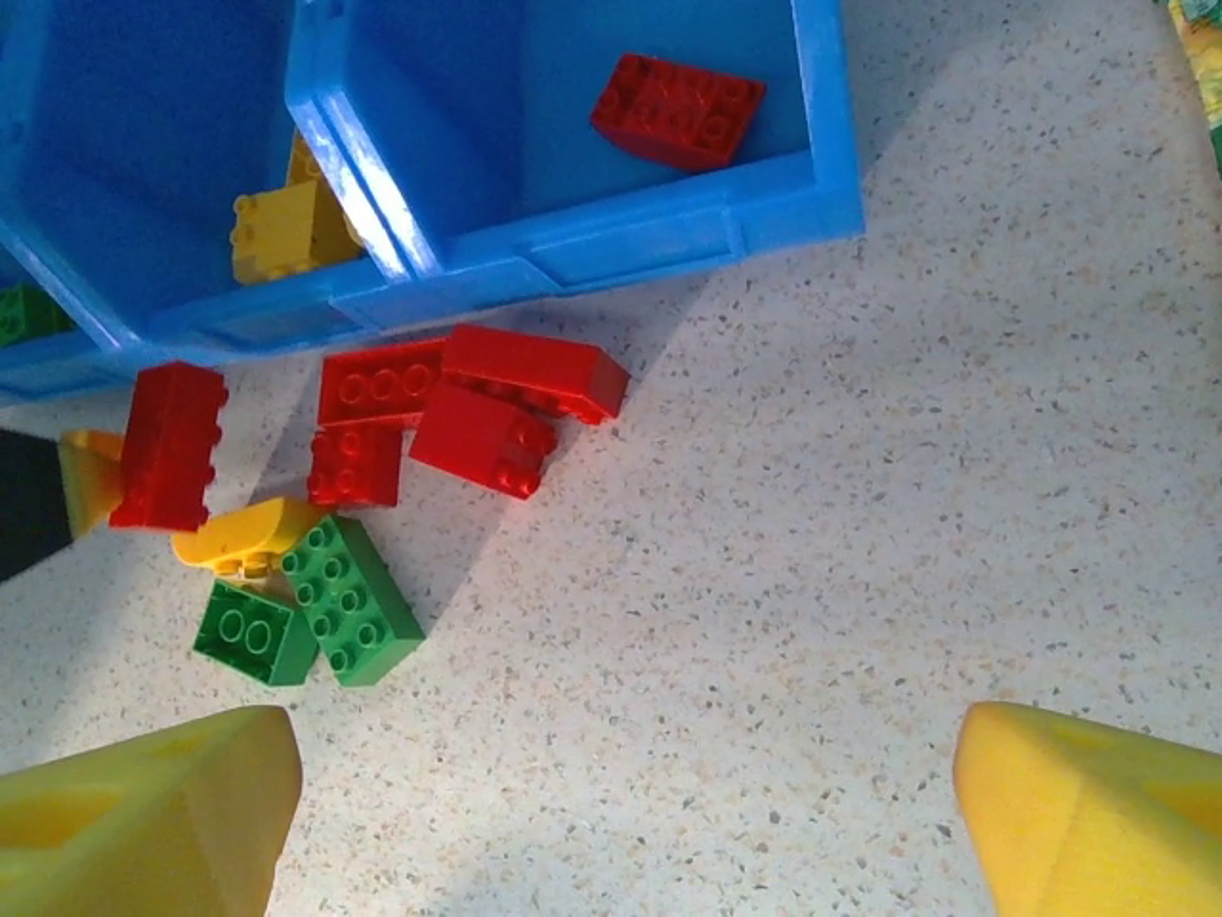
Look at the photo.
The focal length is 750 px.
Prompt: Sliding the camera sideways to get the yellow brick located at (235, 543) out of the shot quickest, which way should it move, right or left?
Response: right

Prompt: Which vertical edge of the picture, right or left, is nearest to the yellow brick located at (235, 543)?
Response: left

